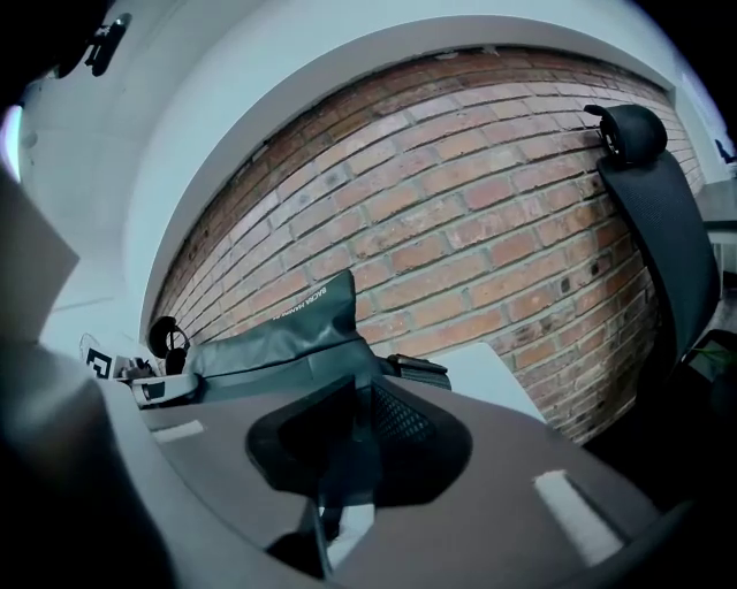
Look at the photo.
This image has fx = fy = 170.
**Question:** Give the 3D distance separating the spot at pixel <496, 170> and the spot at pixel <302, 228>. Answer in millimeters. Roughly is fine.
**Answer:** Somewhere around 443 mm.

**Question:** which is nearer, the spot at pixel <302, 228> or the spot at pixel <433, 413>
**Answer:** The spot at pixel <433, 413> is in front.

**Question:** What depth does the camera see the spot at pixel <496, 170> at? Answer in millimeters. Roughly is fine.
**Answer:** It's roughly 256 mm from the lens.

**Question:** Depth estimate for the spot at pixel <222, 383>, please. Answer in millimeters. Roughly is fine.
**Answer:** The camera is 152 mm from the spot at pixel <222, 383>.

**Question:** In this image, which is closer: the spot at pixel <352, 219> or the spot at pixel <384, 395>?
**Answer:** The spot at pixel <384, 395>, by the look of it.

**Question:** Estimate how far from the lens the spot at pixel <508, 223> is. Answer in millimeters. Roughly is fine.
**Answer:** The depth is 269 mm.

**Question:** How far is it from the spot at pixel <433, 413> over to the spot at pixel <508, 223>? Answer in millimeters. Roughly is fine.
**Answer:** They're about 367 mm apart.

